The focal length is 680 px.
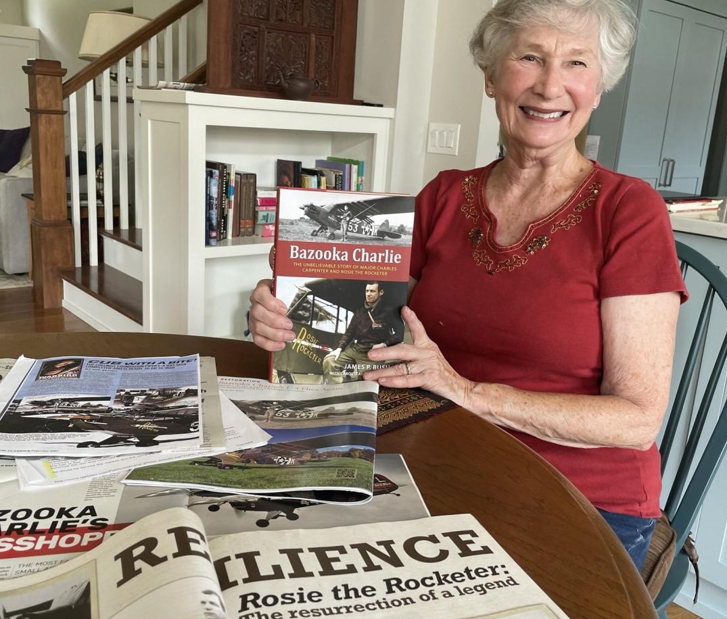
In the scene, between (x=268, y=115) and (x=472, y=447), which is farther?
(x=268, y=115)

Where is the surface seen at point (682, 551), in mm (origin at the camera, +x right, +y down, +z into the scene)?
(538, 410, 1183)

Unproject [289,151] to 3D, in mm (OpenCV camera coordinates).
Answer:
(-324, -697, 2986)

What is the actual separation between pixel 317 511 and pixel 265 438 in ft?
0.51

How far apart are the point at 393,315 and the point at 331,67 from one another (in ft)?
6.74

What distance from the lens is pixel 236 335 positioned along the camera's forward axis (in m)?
2.93

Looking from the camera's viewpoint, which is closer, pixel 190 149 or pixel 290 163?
pixel 190 149

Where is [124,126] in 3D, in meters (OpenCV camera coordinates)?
(-1.34, -1.03, 3.79)

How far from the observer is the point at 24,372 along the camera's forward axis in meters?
0.93

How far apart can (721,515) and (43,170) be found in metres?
3.41

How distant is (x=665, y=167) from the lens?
459cm

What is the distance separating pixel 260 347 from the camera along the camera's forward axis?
1045 mm

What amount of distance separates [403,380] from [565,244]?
382mm

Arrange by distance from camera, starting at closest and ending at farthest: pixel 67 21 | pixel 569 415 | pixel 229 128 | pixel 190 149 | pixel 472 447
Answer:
pixel 472 447, pixel 569 415, pixel 190 149, pixel 229 128, pixel 67 21

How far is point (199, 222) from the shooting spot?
241cm

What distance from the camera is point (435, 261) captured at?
131 centimetres

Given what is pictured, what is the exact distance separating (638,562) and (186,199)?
184 centimetres

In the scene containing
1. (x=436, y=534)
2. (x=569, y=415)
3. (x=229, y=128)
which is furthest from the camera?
(x=229, y=128)

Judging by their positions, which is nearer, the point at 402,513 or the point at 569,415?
the point at 402,513

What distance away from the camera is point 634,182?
45.7 inches

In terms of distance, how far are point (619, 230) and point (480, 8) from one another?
180 cm

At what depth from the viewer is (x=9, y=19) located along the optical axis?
24.6ft

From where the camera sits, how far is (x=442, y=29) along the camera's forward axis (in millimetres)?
2748
